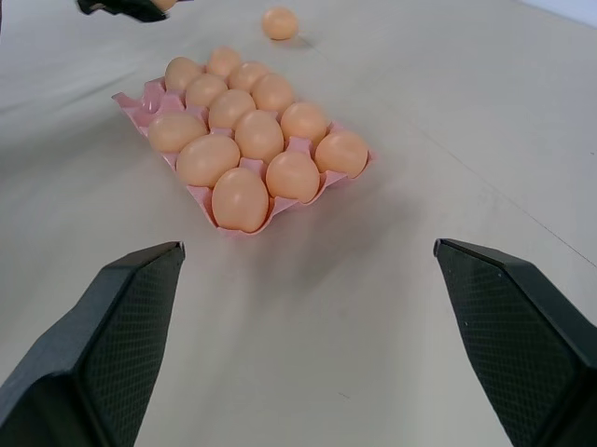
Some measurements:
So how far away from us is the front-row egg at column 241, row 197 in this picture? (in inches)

10.0 in.

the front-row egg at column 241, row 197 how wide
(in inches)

1.5 in.

